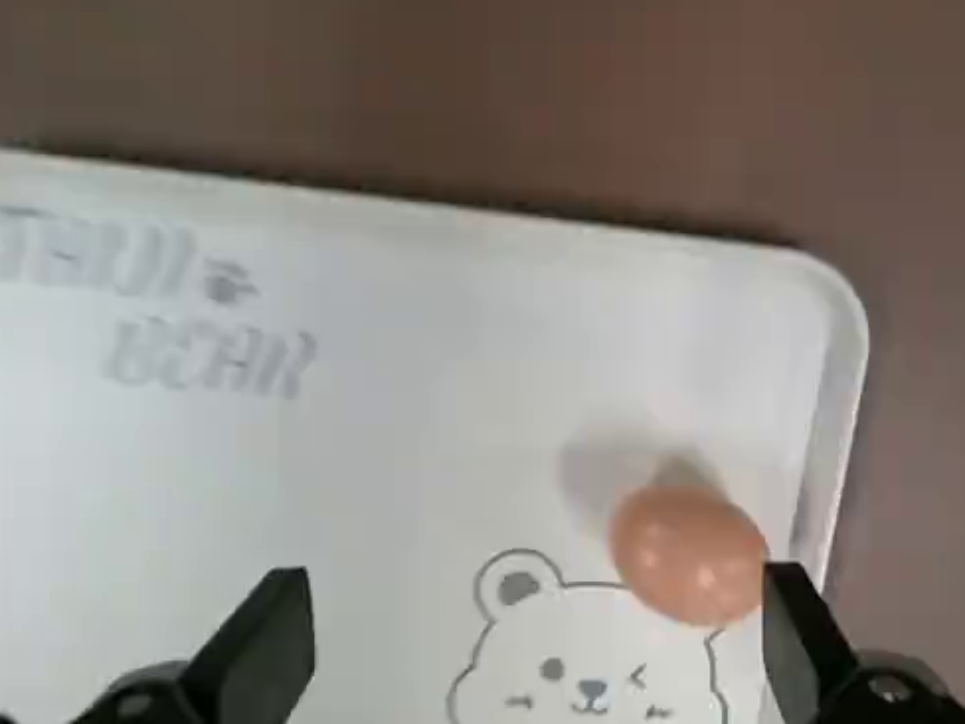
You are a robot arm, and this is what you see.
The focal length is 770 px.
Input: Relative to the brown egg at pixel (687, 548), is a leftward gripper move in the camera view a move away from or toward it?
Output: Away from
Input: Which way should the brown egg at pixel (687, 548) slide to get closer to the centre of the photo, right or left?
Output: Left
